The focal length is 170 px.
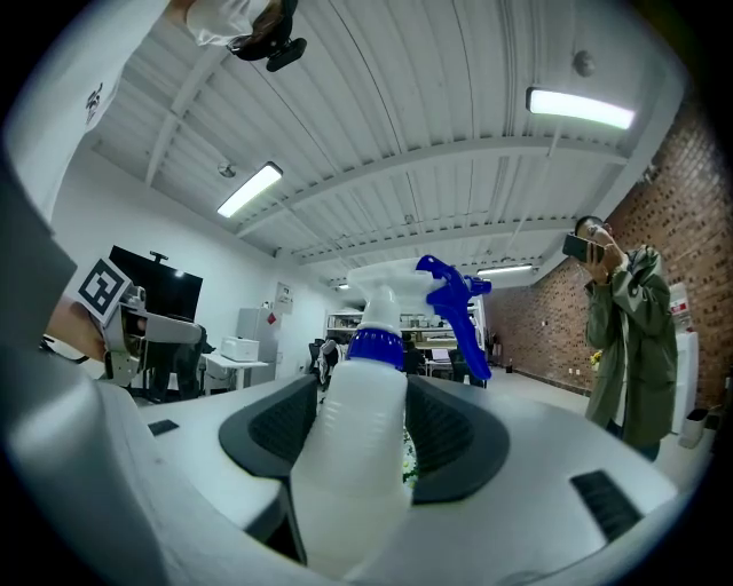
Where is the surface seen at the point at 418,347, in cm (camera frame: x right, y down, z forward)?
(122.2, 120.4, 348.3)

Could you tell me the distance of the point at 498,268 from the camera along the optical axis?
3.074m

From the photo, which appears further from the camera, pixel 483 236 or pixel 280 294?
pixel 280 294

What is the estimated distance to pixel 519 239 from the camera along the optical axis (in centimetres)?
263.4

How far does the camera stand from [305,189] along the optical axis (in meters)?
2.050

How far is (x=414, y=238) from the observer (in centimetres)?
294.4

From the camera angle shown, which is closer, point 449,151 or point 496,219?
point 449,151

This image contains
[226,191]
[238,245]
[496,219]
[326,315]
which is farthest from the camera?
[326,315]

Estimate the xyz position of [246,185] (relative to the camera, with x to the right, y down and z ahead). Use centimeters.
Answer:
(-116.7, -107.4, 143.6)

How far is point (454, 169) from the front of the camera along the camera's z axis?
163.1 cm

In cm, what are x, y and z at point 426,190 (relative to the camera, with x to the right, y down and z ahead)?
(85.1, -129.8, 199.3)

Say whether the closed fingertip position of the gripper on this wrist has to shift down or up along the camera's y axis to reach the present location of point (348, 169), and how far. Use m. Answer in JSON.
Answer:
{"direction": "up", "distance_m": 1.452}

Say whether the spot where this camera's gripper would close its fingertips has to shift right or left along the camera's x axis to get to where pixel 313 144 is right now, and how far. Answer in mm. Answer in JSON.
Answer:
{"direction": "left", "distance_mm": 486}

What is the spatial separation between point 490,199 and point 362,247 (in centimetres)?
230.9

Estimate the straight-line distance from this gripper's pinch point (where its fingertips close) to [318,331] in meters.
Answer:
4.674

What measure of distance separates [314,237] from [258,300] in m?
1.606

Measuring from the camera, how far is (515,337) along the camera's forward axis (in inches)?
163.92

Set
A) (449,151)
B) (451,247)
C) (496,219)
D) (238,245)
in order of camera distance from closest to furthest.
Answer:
1. (449,151)
2. (496,219)
3. (238,245)
4. (451,247)

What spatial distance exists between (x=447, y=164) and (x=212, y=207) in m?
3.444

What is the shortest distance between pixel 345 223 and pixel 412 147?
1560 mm

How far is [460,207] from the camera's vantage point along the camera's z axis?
2190 millimetres

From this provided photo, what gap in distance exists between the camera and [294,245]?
3.420 meters

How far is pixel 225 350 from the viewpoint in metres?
1.745

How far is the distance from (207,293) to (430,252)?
4.140 metres

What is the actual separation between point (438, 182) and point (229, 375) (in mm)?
4069

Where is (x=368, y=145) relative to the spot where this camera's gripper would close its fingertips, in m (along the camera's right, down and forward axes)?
(0.083, -1.540, 1.376)
